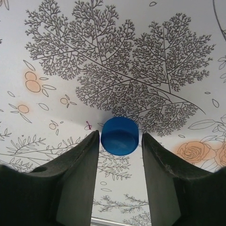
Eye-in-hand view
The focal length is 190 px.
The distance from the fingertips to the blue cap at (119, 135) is 1.5 cm.
